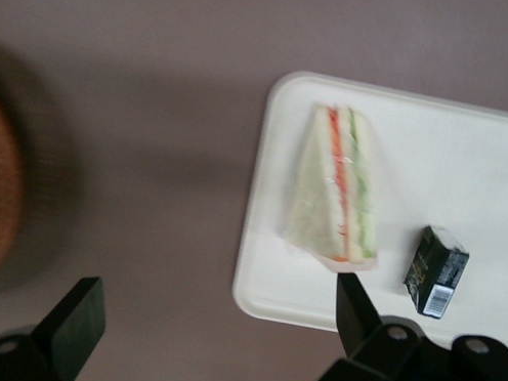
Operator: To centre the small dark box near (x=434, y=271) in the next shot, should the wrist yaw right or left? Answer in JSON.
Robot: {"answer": "right"}
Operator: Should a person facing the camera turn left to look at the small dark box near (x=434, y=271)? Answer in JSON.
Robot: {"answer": "yes"}
